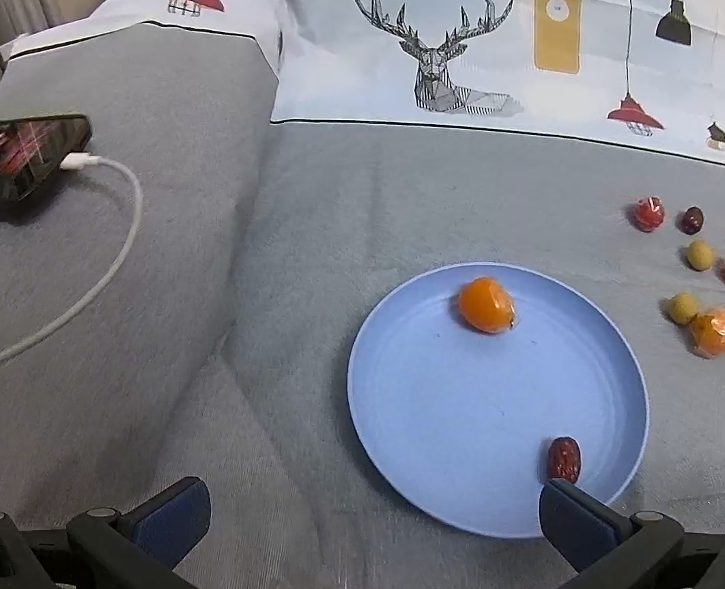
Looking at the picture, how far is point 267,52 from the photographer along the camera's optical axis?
44.6cm

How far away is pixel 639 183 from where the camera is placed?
47.5cm

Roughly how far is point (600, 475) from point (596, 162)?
35.0 cm

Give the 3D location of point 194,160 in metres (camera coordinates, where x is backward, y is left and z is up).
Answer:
(-0.310, 0.109, 0.089)

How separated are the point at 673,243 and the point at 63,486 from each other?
50.7 cm

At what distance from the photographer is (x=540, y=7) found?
53.7 cm

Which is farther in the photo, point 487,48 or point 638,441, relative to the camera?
point 487,48

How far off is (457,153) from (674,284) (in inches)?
9.62

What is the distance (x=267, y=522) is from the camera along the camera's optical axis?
245mm

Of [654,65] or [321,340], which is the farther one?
[654,65]

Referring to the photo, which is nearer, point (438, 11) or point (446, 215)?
point (446, 215)

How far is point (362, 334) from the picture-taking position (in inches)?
12.86

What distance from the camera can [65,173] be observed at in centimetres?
24.3

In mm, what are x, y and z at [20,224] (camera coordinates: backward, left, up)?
(-222, 180, 43)

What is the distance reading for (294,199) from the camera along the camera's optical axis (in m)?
0.450

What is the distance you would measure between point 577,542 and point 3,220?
0.949ft

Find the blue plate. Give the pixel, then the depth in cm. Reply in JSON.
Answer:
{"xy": [435, 409], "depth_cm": 31.7}

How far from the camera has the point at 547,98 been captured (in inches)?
22.01
